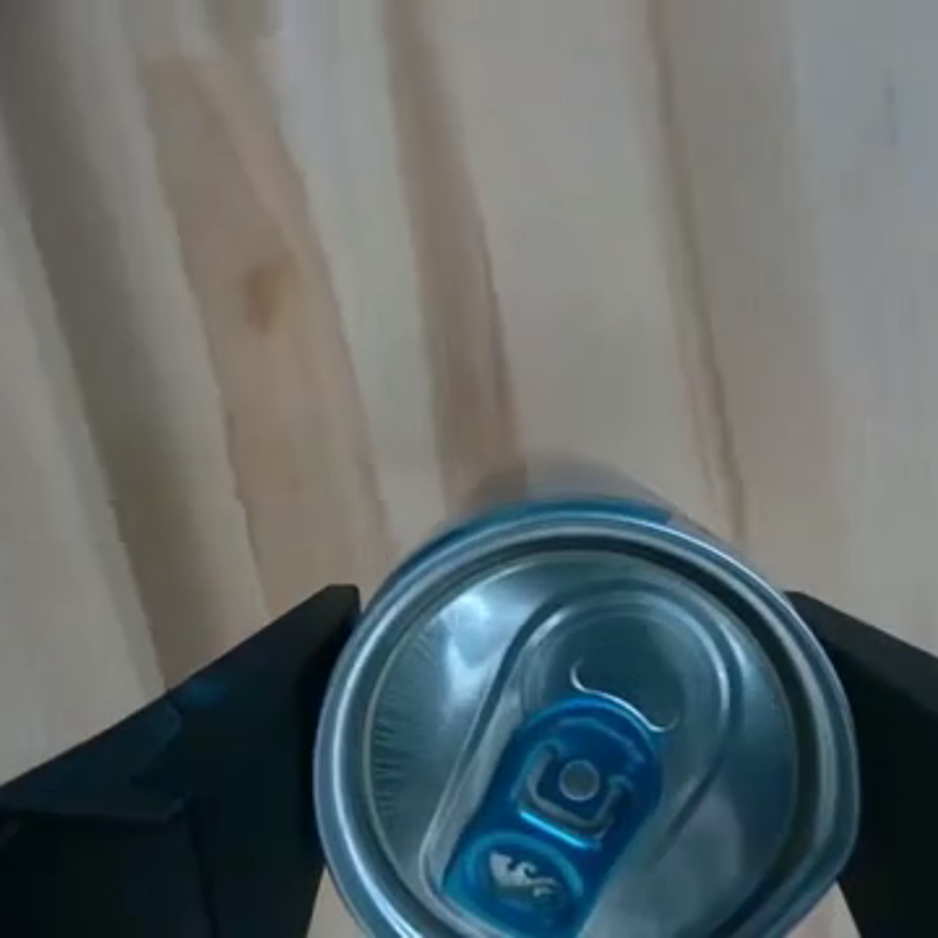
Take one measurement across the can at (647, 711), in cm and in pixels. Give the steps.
True size ≈ 5.2 cm
Edge pixels: (324, 711), (848, 711)
Size in pixels = 848 - 324 = 524 px
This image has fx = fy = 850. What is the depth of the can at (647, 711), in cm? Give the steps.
Depth = focal length × true size / size in pixels = 850 × 5.2 / 524 = 8.4 cm
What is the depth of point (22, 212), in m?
0.21
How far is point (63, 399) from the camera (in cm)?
21.0
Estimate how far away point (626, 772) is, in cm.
8.2
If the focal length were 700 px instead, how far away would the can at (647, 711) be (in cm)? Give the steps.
Depth = focal length × true size / size in pixels = 700 × 5.2 / 524 = 6.9 cm
